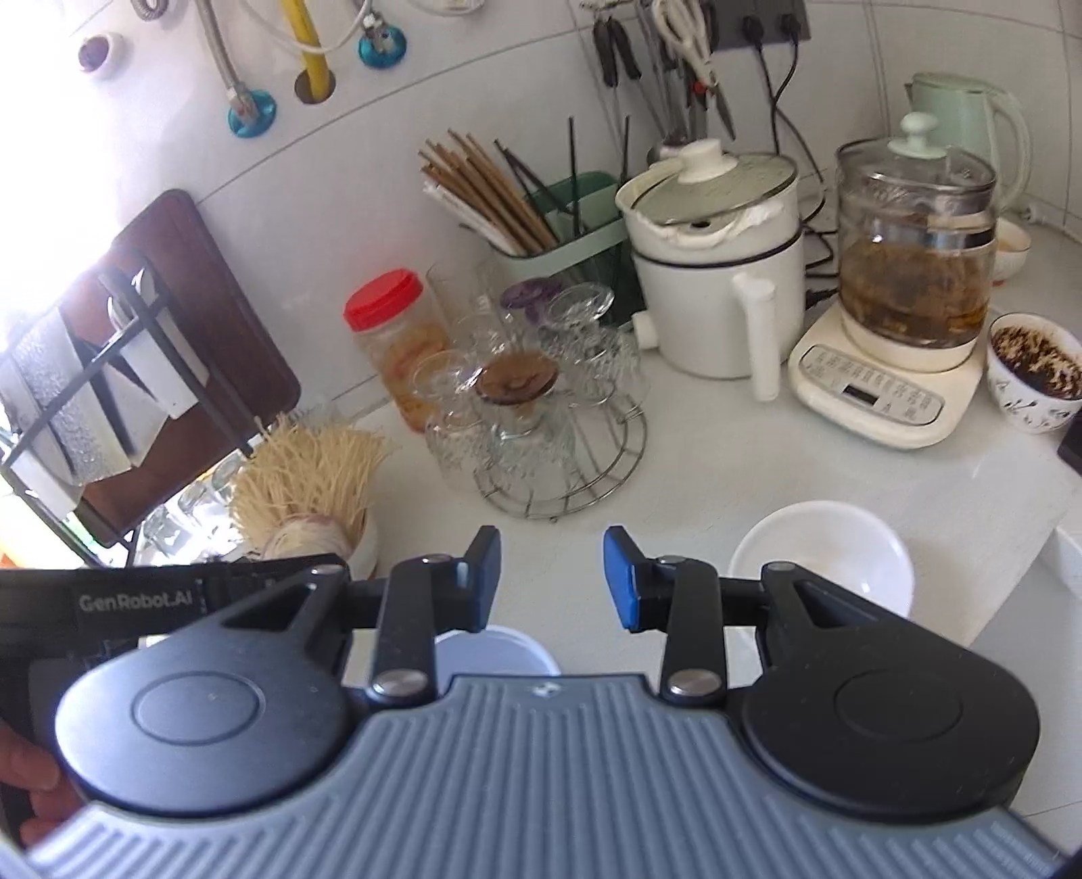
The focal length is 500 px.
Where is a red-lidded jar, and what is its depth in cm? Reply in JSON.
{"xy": [396, 318], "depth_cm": 49.0}
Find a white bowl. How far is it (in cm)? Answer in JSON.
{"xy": [832, 538], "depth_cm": 29.3}
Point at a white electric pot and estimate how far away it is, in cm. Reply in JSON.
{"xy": [715, 239], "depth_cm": 36.8}
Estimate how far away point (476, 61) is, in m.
0.45
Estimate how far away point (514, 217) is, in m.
0.49
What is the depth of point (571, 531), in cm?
40.5
